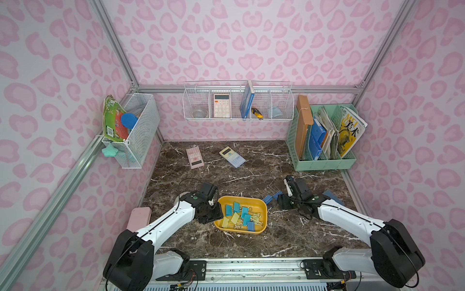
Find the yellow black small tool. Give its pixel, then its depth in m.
(256, 111), 0.969 m
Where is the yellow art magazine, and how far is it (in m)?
(349, 131), 1.018 m
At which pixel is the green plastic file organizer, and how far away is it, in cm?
(330, 144), 100.5 cm
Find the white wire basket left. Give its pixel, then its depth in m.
(132, 153), 0.743 m
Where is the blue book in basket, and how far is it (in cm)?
(247, 100), 89.3 cm
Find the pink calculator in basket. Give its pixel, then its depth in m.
(222, 106), 0.960 m
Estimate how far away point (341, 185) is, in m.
1.00
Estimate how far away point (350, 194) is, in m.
0.97
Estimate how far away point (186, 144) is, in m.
1.23
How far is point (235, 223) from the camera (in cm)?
86.0
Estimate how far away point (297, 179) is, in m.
0.71
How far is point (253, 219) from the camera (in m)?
0.87
